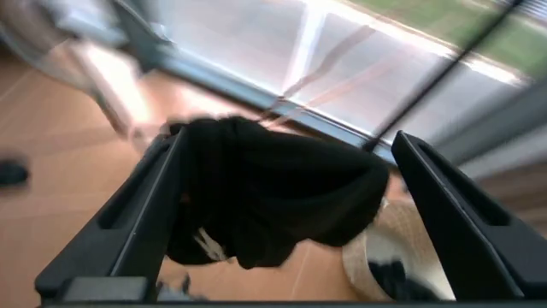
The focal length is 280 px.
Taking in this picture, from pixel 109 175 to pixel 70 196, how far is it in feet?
0.572

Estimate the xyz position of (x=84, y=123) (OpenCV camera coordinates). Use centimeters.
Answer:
(-91.6, -15.2, 133.5)

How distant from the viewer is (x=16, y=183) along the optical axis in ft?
3.884

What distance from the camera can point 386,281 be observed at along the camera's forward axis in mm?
1148

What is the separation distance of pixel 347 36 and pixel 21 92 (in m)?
1.567

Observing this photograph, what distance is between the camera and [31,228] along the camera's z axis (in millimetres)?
1123

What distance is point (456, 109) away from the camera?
1139 millimetres

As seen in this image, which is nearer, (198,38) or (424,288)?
(424,288)

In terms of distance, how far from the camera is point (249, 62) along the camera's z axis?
142.1 cm

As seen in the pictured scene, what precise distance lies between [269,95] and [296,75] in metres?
0.205

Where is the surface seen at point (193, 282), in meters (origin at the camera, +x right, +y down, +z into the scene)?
(-0.323, 0.525, 1.129)

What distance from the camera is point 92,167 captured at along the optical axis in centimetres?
125.8

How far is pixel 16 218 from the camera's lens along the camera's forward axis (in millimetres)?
1131

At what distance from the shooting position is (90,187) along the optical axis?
1220 millimetres

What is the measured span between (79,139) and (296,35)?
1.111 meters

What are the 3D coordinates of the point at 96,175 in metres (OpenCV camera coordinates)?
(-0.798, 0.095, 1.244)

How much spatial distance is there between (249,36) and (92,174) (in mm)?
953

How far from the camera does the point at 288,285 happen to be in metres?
1.183

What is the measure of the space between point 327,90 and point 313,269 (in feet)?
2.770

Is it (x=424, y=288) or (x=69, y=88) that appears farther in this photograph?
(x=69, y=88)
